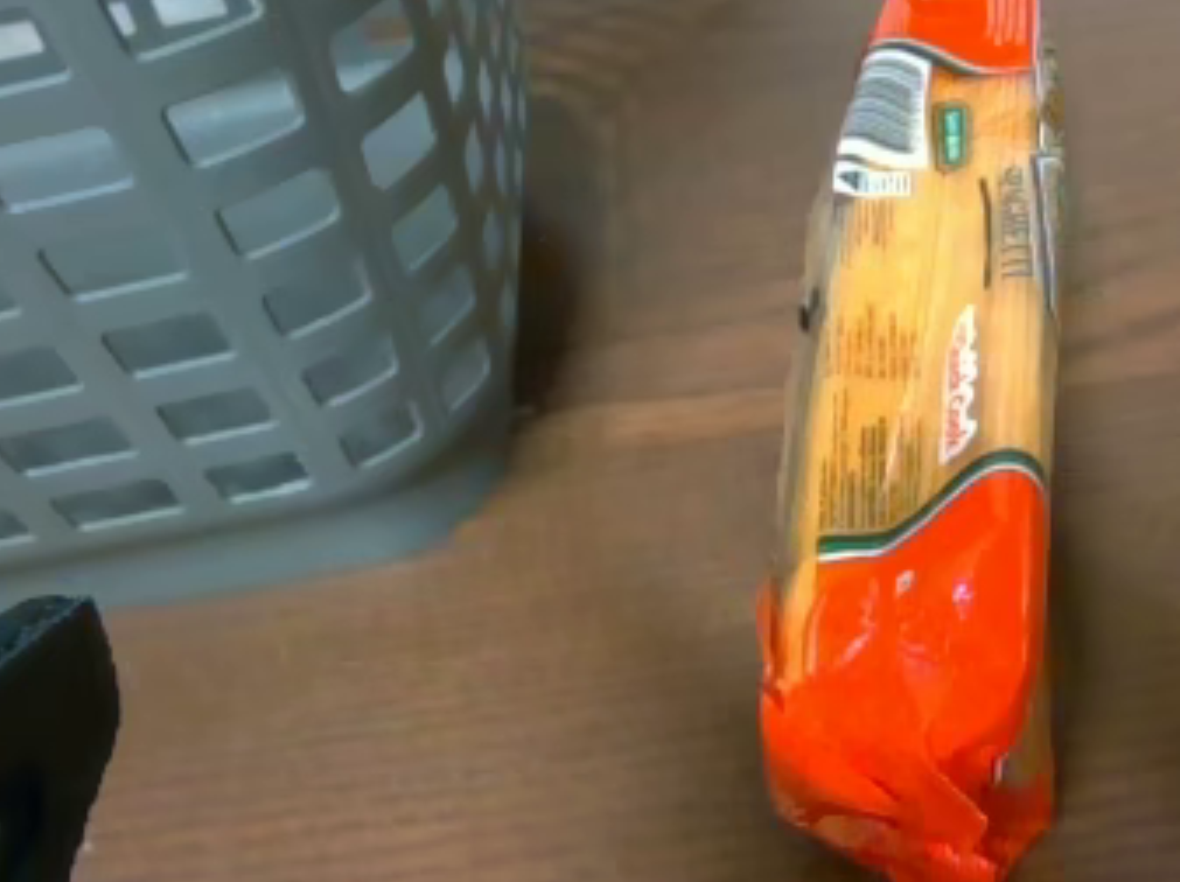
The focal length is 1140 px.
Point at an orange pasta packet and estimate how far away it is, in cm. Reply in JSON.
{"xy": [905, 600], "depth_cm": 20.1}
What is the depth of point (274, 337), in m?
0.23
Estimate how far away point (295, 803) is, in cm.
25.2
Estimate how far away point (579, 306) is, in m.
0.37
